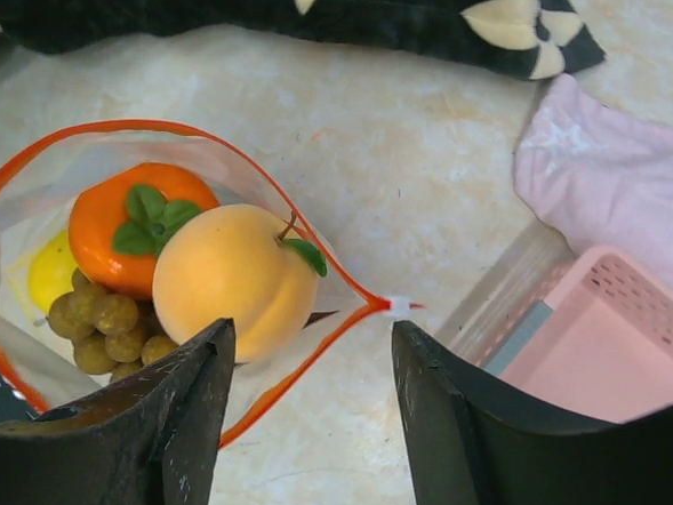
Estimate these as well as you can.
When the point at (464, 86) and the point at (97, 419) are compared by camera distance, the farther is the point at (464, 86).
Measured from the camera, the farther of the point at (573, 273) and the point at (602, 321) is the point at (602, 321).
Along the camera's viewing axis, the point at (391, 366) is 40 centimetres out.
